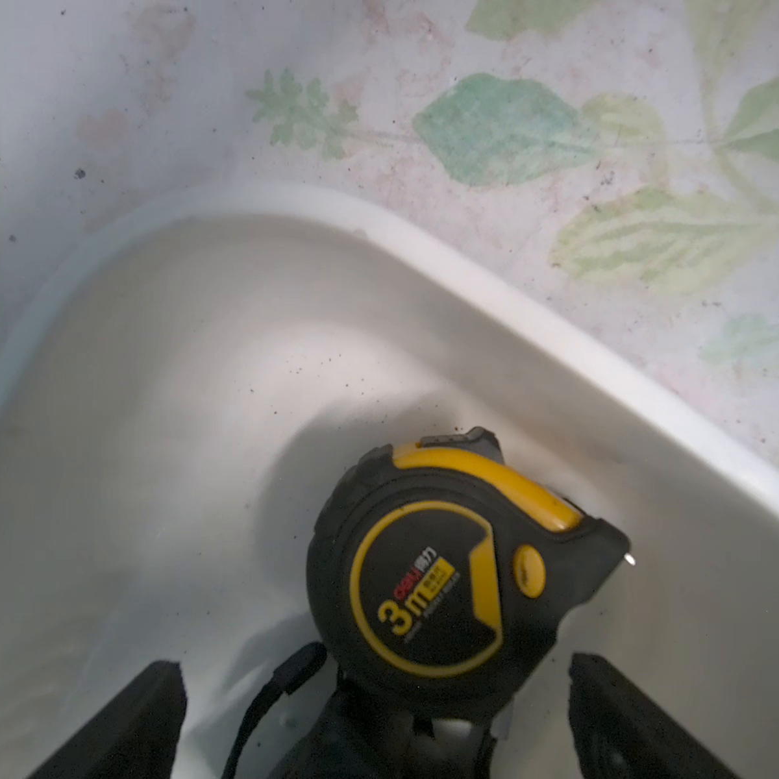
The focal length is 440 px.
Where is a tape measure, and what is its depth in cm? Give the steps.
Location: (455, 561)
Opposite edges: (357, 682), (517, 472)
Size in pixels = sqrt((517 - 357)^2 + (682 - 472)^2) = 264 px
Actual size ≈ 5.7 cm
Distance = focal length * actual size / size in pixels = 440 * 5.7 / 264 = 9.5 cm
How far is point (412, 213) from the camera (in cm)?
13.0
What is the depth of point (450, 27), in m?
0.127
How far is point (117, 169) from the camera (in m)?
0.137
